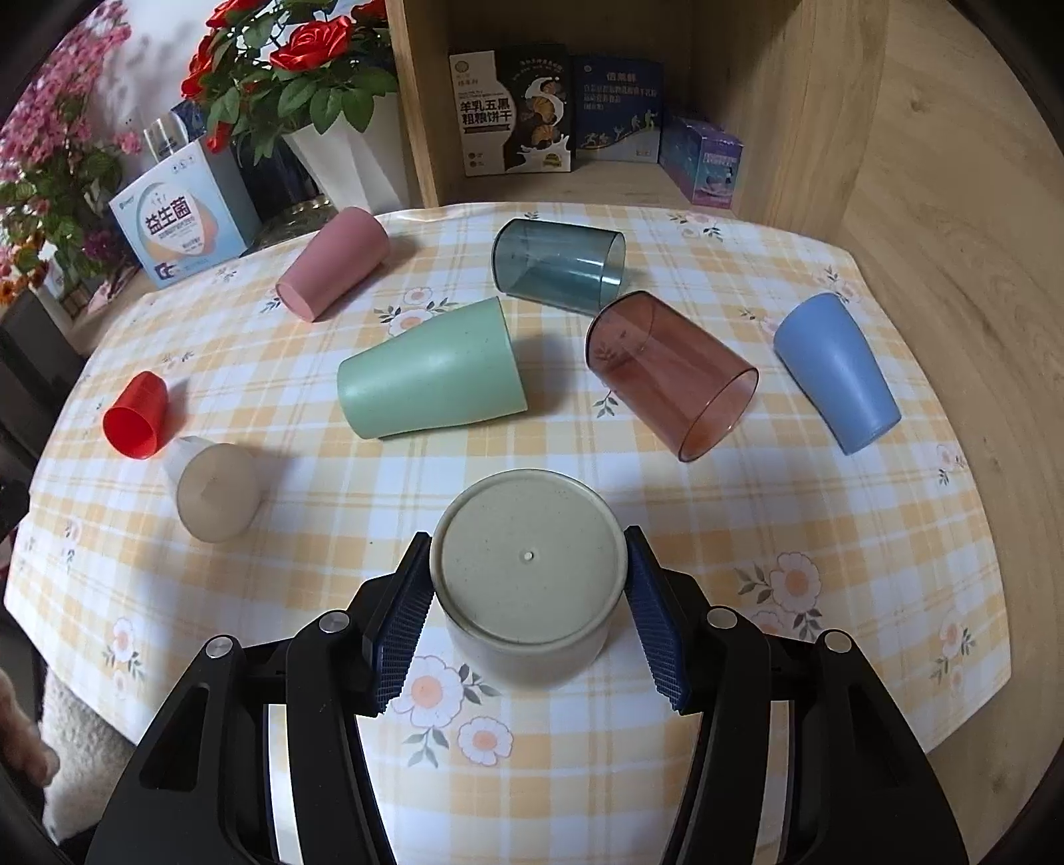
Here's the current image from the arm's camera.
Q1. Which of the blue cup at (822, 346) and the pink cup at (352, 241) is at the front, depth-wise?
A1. Going with the blue cup.

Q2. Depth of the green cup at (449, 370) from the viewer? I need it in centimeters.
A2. Approximately 21.4 centimeters.

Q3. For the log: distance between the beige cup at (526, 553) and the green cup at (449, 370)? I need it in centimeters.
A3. Close to 13.6 centimeters.

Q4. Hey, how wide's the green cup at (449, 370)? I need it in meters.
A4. It's about 0.059 meters across.

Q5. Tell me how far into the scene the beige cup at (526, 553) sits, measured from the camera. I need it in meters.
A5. About 0.103 meters from the camera.

